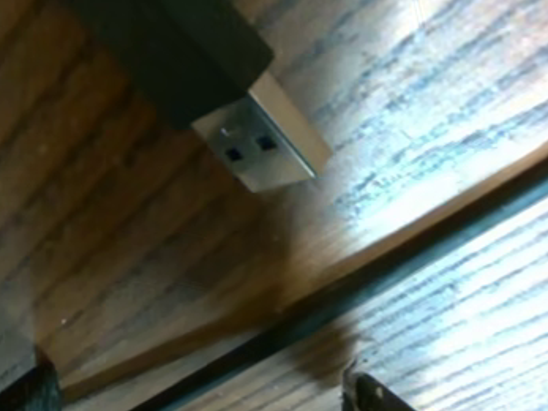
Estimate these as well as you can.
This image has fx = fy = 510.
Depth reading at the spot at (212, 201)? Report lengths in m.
0.075
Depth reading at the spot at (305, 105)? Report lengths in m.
0.070
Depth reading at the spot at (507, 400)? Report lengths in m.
0.113
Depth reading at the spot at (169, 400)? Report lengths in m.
0.098
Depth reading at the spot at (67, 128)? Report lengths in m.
0.066
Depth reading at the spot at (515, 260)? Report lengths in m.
0.091
